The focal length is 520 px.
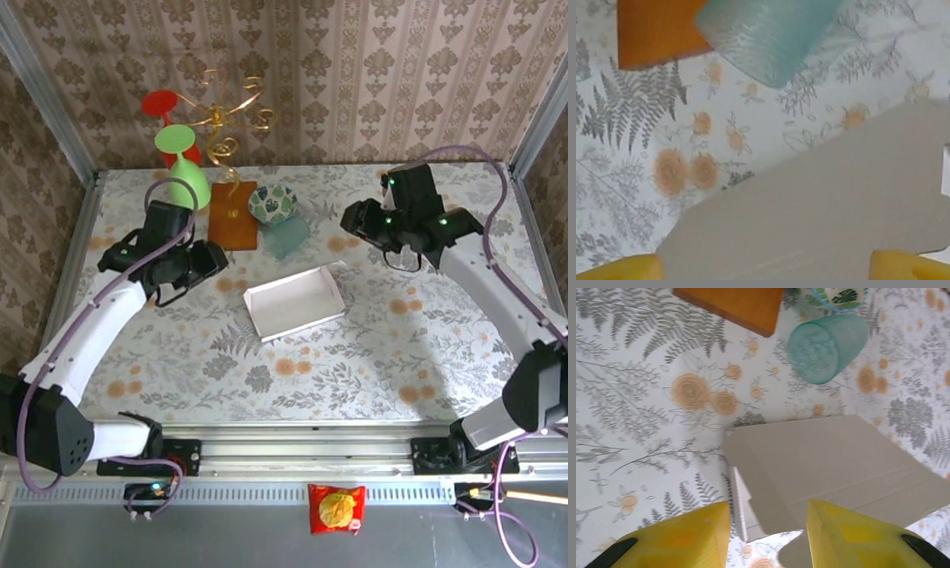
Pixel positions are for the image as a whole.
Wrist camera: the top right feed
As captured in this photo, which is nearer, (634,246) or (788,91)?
(788,91)

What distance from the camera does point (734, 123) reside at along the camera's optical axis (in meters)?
0.405

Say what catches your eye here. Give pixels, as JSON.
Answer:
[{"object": "box", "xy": [809, 241]}]

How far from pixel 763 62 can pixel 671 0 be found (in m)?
0.150

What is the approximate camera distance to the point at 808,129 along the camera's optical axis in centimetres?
36.3

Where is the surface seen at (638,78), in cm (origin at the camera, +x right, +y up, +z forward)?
(-11.6, 5.8, 47.7)

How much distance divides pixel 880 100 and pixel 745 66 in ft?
0.295

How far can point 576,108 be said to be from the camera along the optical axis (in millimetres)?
538

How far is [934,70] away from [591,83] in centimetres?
35.4

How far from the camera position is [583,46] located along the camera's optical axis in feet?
1.750

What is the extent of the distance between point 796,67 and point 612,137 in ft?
0.782

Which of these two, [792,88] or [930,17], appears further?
[792,88]

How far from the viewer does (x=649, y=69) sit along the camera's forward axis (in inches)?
18.41

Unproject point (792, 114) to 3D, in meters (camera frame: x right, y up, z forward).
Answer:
(0.021, 0.019, 0.371)

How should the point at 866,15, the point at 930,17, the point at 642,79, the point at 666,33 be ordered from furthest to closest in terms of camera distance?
1. the point at 642,79
2. the point at 666,33
3. the point at 866,15
4. the point at 930,17

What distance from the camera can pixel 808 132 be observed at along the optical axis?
1.191ft

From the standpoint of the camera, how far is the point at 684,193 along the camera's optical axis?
0.439 meters

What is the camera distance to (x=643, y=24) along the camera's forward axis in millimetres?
444
